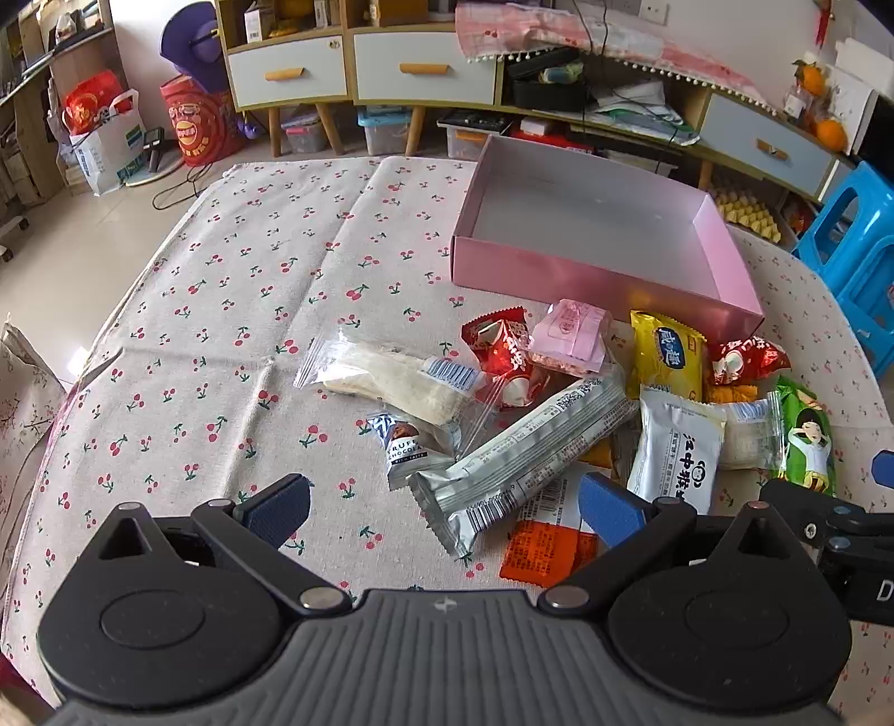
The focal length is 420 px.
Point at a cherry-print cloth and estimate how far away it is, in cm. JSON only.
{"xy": [190, 412], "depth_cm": 24.3}
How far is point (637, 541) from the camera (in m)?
0.075
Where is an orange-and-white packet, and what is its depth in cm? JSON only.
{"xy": [551, 543], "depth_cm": 19.2}
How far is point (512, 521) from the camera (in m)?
0.208
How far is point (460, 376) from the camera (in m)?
0.229
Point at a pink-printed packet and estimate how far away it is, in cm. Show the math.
Location: (566, 341)
Edge pixels: (534, 327), (605, 346)
Span in the image = √((605 - 534)² + (346 - 327)²) = 73 px
Real span ≈ 4.0 cm
Depth = focal length × real span / span in the image = 420 × 4.0 / 73 = 23.0 cm
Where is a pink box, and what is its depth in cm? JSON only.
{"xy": [551, 223], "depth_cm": 36.1}
